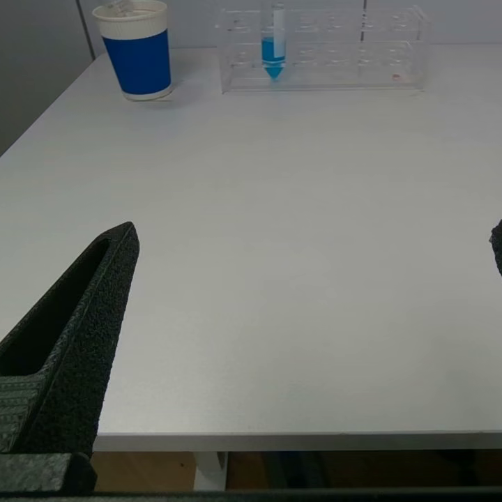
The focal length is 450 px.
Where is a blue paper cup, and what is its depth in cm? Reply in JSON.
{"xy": [136, 28], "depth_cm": 46.7}
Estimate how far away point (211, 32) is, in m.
0.67
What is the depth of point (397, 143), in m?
0.43
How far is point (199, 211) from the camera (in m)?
0.36
